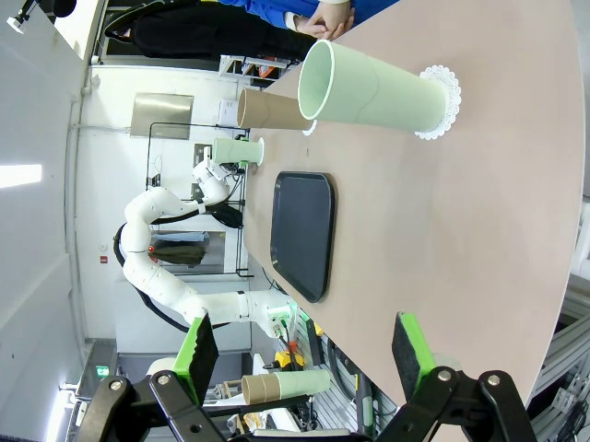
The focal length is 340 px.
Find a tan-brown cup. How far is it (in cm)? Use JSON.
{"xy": [261, 110], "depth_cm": 64.8}
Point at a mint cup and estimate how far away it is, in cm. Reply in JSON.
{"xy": [347, 87], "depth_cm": 29.4}
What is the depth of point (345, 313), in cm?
57.1
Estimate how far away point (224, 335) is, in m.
4.898
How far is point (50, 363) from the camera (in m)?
2.684
